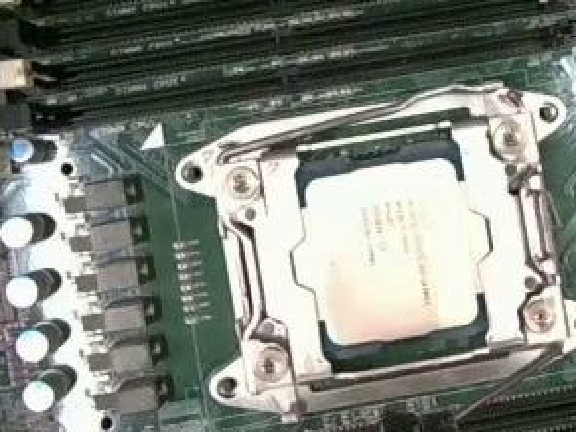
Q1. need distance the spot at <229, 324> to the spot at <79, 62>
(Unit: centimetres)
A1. 7.8

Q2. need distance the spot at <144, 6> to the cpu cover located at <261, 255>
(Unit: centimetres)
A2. 7.1

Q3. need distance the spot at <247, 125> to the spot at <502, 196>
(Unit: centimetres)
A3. 6.8

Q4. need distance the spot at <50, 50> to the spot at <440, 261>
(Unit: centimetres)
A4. 11.3

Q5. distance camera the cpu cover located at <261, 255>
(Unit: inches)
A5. 7.9

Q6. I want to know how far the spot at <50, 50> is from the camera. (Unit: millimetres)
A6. 202

